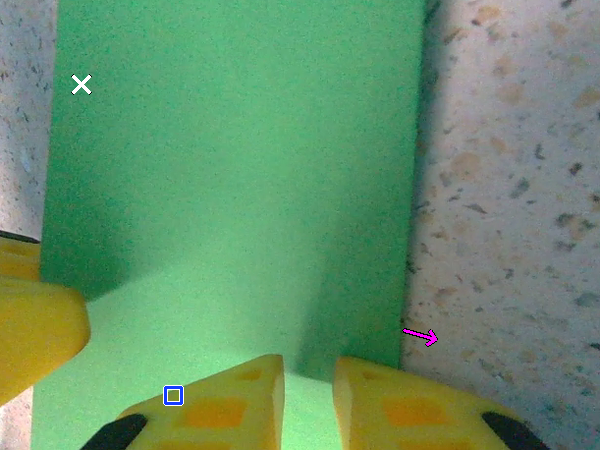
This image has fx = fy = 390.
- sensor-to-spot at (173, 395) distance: 7.0 cm.
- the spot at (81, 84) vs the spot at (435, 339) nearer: The spot at (435, 339).
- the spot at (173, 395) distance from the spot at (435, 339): 5.1 cm.
